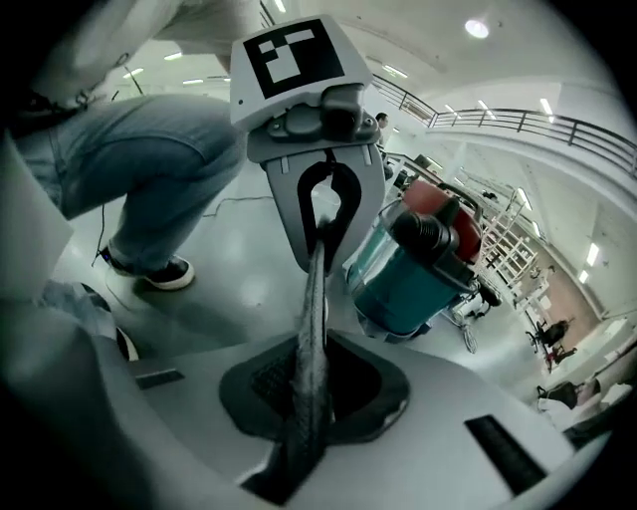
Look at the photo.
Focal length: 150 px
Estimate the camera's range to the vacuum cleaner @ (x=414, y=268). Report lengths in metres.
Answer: Approximately 0.280 m.
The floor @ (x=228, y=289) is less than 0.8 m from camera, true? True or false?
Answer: True.
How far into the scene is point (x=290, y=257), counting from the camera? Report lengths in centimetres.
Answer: Depth: 63.6 cm.
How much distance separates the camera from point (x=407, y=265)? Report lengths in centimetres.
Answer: The camera is 28.9 cm from point (x=407, y=265).
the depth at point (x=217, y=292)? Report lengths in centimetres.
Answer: About 40.3 cm from the camera.
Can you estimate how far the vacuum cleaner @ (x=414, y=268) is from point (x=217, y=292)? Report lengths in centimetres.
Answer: About 53.2 cm, straight-line.
